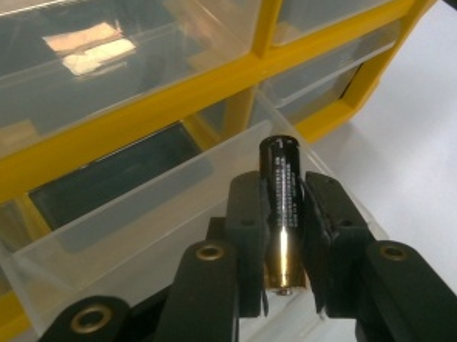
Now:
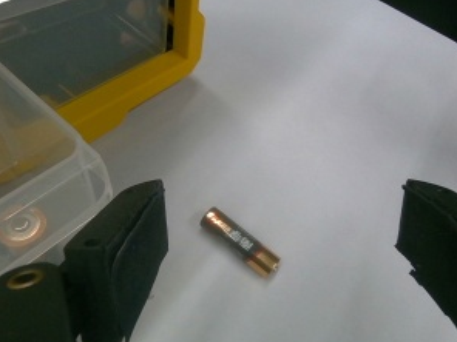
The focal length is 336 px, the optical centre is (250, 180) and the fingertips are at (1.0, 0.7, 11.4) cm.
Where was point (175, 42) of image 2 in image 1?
[346, 93]
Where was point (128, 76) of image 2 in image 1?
[310, 120]
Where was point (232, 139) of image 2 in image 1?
[380, 183]
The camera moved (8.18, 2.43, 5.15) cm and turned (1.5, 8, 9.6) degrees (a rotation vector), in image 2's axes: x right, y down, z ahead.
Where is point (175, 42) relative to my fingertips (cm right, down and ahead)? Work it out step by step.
Same point in image 1: (346, 93)
Lens distortion: small
Corrected for the turn = (346, 93) rotated by (-1.5, -8, -9.6) degrees = (282, 94)
Parallax in x = 282 − 175 = 107 px
Pixels from centre = 282 − 250 = 32 px
Depth = (focal length × move right − pixels from centre × move ahead) ÷ parallax = (336 × 8.18 − 32 × 5.15) ÷ 107 = (2748.48 − 164.8) ÷ 107 = 2583.68 ÷ 107 = 24.1 cm
Right of the camera = (x − centre x) × depth ÷ focal length = (175 − 250) × 24.1 ÷ 336 = -5.4 cm
Down from the camera = (y − centre y) × depth ÷ focal length = (42 − 180) × 24.1 ÷ 336 = -9.9 cm
From the fingertips = (right, down, depth) − fingertips = (-5.4, -9.9, 24.1) − (1.0, 0.7, 11.4) = (-6.4, -10.6, 12.7) cm
Between the fingers? no
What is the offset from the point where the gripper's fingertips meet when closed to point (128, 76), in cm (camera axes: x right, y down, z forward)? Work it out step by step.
Same point in image 1: (310, 120)
Lens distortion: small
Corrected for the turn = (310, 120) rotated by (-1.5, -8, -9.6) degrees = (253, 125)
Parallax in x = 253 − 128 = 125 px
Pixels from centre = 253 − 250 = 3 px
Depth = (focal length × move right − pixels from centre × move ahead) ÷ parallax = (336 × 8.18 − 3 × 5.15) ÷ 125 = (2748.48 − 15.45) ÷ 125 = 2733.03 ÷ 125 = 21.9 cm
Right of the camera = (x − centre x) × depth ÷ focal length = (128 − 250) × 21.9 ÷ 336 = -8.0 cm
Down from the camera = (y − centre y) × depth ÷ focal length = (76 − 180) × 21.9 ÷ 336 = -6.8 cm
From the fingertips = (right, down, depth) − fingertips = (-8.0, -6.8, 21.9) − (1.0, 0.7, 11.4) = (-9.0, -7.5, 10.5) cm
Between the fingers? no
